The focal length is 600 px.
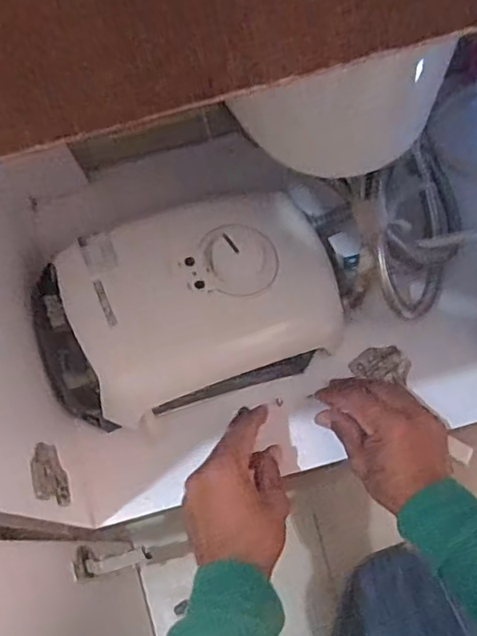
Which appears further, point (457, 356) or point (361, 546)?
point (361, 546)

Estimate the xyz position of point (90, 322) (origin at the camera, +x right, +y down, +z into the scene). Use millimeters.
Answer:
(-122, 7, 536)

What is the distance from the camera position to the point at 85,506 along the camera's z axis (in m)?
0.572

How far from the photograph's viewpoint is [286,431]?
22.58 inches

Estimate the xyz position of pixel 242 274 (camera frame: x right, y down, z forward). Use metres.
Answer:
(0.004, -0.035, 0.548)

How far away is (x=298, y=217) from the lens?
0.594 meters

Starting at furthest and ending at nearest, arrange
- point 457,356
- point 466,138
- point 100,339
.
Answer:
point 466,138, point 457,356, point 100,339

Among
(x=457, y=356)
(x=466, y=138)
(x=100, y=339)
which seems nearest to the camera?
(x=100, y=339)

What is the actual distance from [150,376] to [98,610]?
27.9 cm

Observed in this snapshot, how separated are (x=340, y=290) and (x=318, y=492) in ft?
0.938

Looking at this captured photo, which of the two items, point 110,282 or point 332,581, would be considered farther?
point 332,581

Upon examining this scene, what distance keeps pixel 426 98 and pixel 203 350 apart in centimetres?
26.3

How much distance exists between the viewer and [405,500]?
0.468 meters

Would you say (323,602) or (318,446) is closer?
(318,446)

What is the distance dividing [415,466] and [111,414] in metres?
0.269

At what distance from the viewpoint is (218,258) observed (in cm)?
55.1

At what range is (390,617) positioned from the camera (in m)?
0.531

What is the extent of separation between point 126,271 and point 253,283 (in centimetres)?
10.8

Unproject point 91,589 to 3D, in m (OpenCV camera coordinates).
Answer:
(-0.157, 0.287, 0.623)

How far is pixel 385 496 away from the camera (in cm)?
48.3

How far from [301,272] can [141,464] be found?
242mm

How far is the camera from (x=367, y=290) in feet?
1.902

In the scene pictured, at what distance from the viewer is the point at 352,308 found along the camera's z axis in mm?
587
